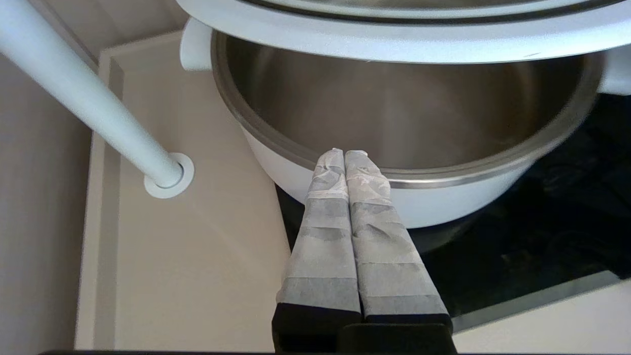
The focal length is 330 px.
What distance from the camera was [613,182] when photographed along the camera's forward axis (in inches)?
13.90

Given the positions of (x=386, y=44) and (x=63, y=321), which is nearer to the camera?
(x=386, y=44)

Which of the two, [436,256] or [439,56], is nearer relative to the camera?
[439,56]

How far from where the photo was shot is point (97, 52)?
0.474 metres

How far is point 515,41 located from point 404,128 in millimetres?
207

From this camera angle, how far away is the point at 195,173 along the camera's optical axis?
0.378 m

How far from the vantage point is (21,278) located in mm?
294

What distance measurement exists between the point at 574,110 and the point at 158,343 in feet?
1.278

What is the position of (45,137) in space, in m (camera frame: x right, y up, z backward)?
(-0.299, 0.044, -0.362)

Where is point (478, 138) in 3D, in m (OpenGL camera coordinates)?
(0.158, 0.038, -0.319)

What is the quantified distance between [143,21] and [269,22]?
1.266 ft

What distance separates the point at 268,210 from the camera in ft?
1.149

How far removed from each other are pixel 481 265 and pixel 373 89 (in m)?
0.217

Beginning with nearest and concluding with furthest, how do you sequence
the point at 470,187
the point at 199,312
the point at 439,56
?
the point at 439,56, the point at 470,187, the point at 199,312

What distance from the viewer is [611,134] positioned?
0.382 m

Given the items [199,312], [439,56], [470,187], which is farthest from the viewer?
[199,312]

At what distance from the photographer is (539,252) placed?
32.5 centimetres

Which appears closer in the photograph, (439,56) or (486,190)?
(439,56)

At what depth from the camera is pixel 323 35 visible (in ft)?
0.511

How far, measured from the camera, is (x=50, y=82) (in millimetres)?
225

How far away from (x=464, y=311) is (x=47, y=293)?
15.71 inches

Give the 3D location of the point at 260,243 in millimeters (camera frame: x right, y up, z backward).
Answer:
(-56, -67, -334)

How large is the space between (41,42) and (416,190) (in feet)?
0.853
